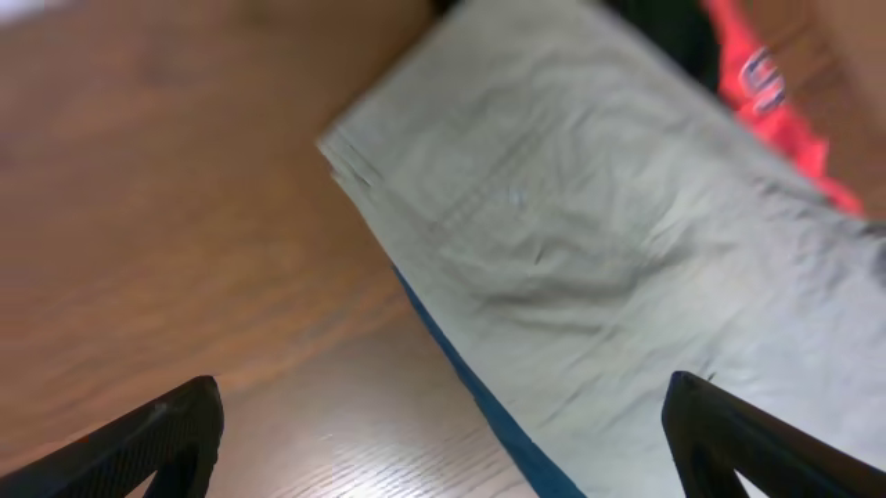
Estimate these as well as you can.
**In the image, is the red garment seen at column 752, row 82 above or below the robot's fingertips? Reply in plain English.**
The red garment seen at column 752, row 82 appears above the robot's fingertips in the image.

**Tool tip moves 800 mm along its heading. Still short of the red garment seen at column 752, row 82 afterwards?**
No

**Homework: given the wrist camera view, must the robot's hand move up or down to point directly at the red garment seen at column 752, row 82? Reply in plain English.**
It has to go up to point at the red garment seen at column 752, row 82.

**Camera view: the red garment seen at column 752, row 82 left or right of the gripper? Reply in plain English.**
Going by the photo, right.

